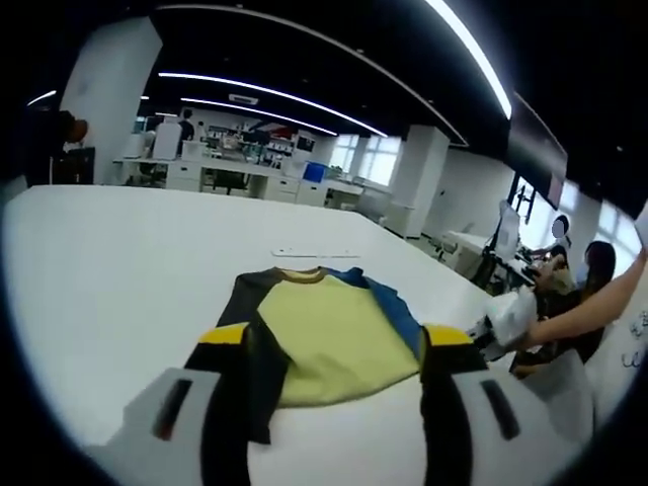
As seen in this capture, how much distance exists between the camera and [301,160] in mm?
2591

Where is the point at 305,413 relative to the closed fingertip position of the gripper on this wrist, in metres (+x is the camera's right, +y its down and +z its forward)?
(-0.031, 0.157, 0.063)

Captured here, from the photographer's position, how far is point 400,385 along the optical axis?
0.838 ft

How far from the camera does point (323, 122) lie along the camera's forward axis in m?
5.805

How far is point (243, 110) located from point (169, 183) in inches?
191.78

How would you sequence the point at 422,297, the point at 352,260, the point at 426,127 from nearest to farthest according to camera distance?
the point at 422,297 < the point at 352,260 < the point at 426,127

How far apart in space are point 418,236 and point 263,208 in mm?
4578

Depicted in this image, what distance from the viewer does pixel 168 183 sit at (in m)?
1.713

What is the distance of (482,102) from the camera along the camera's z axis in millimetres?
2342

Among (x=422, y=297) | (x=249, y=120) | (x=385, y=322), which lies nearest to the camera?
(x=385, y=322)

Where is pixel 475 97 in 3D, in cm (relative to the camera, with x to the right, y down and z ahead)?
(230.7, -227.3, 231.7)

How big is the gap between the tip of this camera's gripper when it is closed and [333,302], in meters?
0.308

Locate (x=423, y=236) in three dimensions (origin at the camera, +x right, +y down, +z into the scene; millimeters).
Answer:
(2370, -34, 5258)

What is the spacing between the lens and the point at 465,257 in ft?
7.706

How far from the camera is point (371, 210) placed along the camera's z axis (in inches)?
114.35

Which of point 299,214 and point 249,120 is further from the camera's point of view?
point 249,120

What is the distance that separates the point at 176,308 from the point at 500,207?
3.910 ft

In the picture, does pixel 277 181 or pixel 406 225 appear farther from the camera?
pixel 406 225

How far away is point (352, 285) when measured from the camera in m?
0.513

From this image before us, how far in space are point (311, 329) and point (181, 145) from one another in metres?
2.472

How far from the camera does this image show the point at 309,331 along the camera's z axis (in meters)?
0.321

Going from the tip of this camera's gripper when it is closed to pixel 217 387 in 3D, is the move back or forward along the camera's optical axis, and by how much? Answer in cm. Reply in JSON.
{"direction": "back", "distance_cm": 7.2}

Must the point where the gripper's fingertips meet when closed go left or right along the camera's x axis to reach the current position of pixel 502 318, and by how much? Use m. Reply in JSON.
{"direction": "right", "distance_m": 0.219}

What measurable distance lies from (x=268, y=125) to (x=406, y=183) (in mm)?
4393

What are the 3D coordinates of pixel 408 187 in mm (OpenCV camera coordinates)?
(1683, -1116, 4489)

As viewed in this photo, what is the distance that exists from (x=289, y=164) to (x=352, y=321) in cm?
249.7

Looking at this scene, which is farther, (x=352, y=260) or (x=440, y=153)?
(x=440, y=153)
